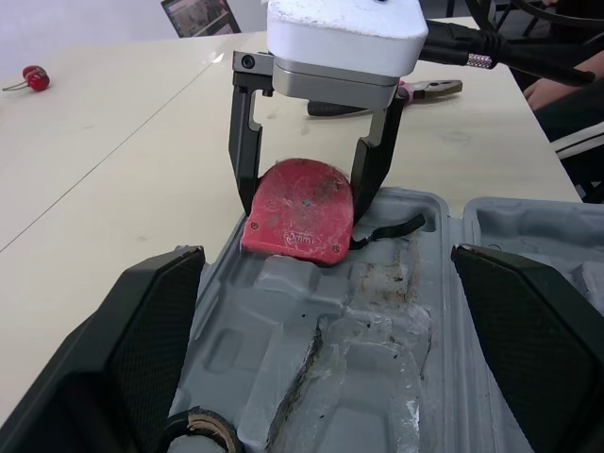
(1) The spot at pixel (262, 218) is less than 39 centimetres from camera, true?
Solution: Yes
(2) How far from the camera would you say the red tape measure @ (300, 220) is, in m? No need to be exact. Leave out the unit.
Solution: 0.20
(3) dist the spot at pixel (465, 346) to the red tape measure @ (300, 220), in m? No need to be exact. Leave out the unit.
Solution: 0.10
